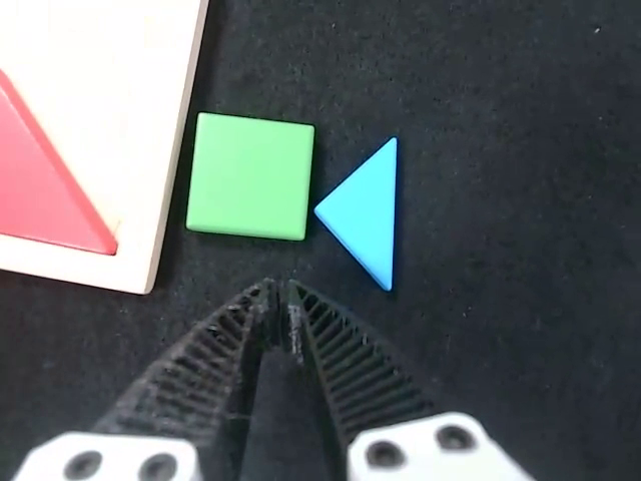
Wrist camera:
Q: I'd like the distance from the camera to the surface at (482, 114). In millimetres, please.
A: The depth is 158 millimetres.
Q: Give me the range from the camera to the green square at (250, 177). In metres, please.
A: About 0.142 metres.
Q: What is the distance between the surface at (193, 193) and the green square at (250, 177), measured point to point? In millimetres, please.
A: Just about 18 millimetres.
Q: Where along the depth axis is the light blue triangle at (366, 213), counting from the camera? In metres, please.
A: 0.145 metres, roughly.
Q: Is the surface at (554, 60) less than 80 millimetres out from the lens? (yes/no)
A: no
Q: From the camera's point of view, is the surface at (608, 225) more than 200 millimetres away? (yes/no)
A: no
